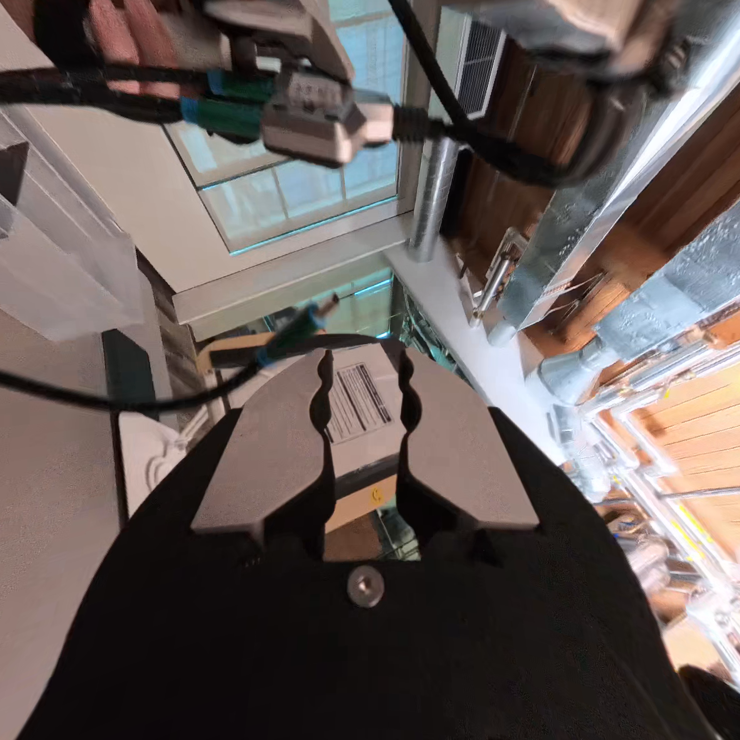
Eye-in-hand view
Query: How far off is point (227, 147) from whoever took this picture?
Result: Roughly 257.5 centimeters
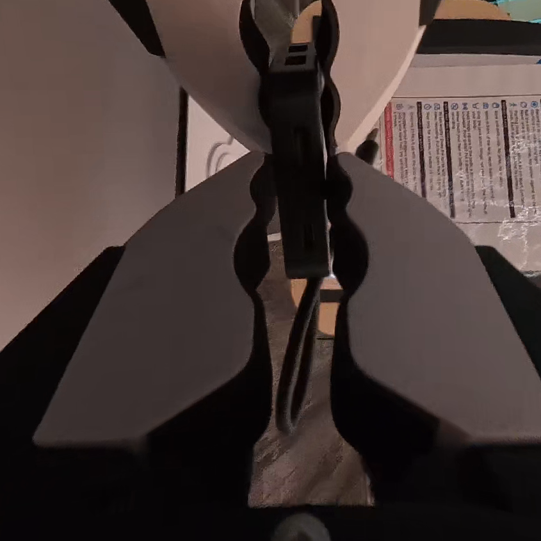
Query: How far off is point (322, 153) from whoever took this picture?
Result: Roughly 12.9 centimeters
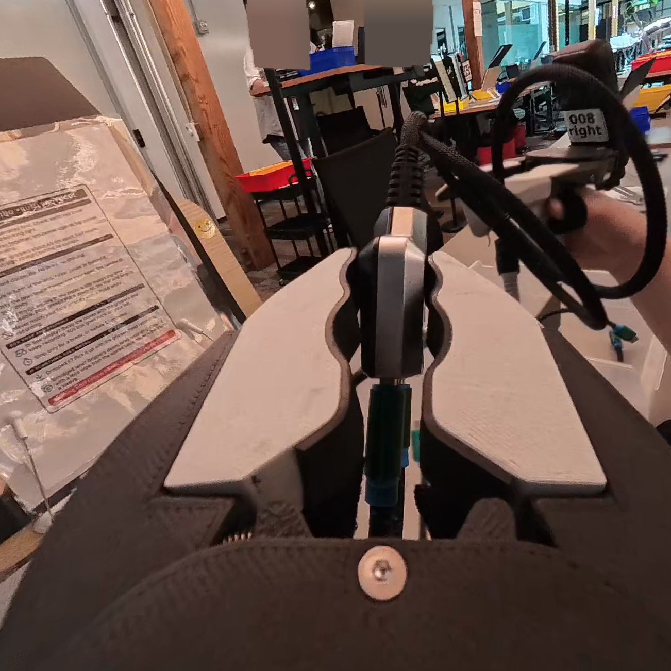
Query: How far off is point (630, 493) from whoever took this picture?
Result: Roughly 6.0 centimeters
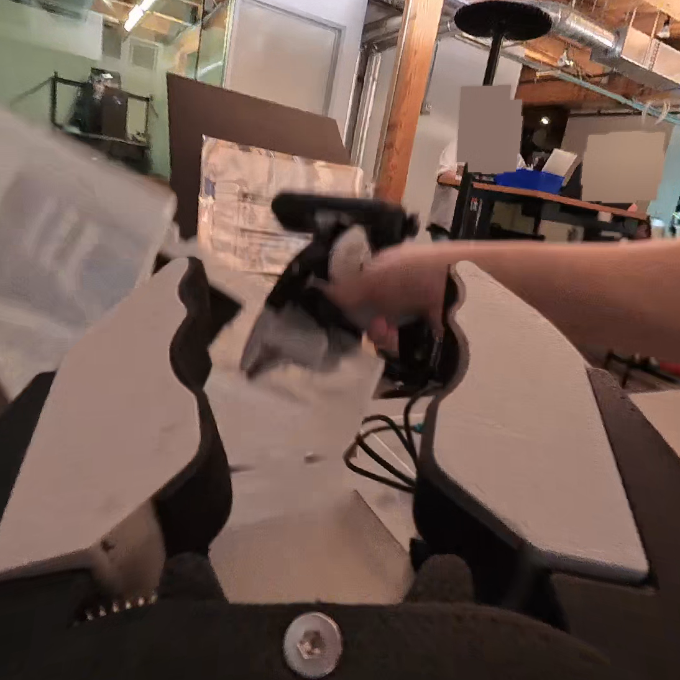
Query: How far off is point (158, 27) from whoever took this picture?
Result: Roughly 431.9 centimeters
